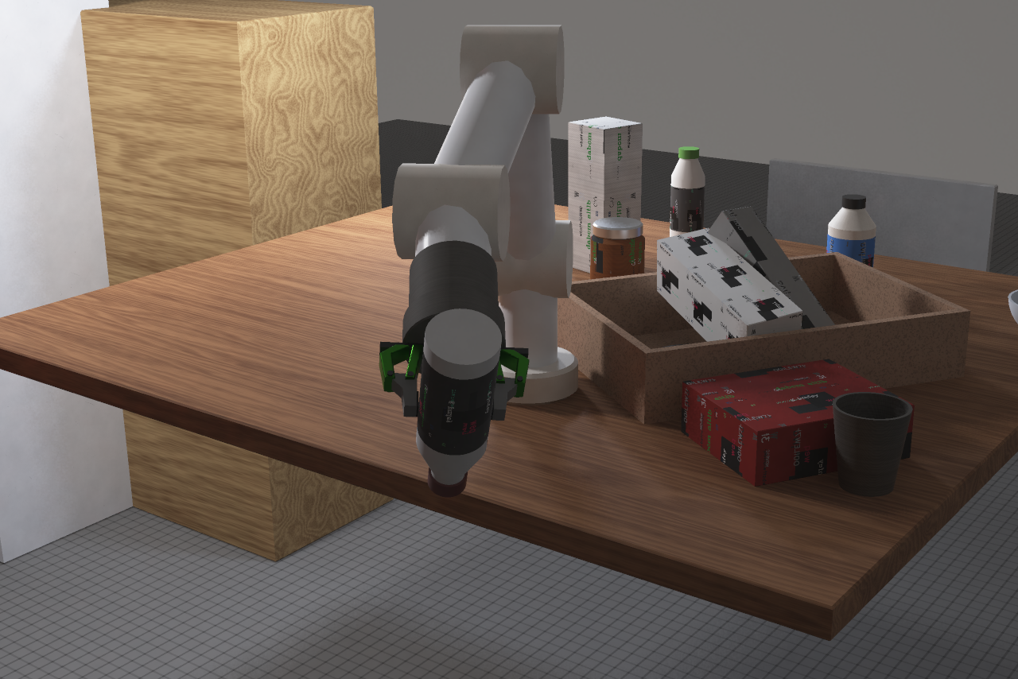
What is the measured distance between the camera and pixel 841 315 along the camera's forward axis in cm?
170.0

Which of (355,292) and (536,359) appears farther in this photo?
(355,292)

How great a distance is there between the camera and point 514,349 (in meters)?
1.053

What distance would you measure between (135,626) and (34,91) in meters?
1.044

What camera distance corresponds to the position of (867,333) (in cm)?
144.3

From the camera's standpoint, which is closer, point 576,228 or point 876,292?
point 876,292

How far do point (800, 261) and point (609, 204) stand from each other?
292 mm

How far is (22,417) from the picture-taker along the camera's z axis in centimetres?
279.7

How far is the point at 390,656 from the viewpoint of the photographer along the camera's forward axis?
248.0cm

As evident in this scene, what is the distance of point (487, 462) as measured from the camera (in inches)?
51.15

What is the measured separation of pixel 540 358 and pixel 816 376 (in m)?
0.281

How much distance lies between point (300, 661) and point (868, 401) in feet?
4.909

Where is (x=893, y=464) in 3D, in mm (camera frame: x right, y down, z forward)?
(335, 109, 1211)

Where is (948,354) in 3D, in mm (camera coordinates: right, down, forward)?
(471, 16, 1487)

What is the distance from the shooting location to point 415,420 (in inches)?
55.17

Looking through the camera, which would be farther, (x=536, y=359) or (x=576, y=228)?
(x=576, y=228)

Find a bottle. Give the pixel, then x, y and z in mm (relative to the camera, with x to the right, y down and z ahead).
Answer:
(687, 193), at (262, -214, 2036)

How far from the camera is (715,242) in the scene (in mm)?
1557
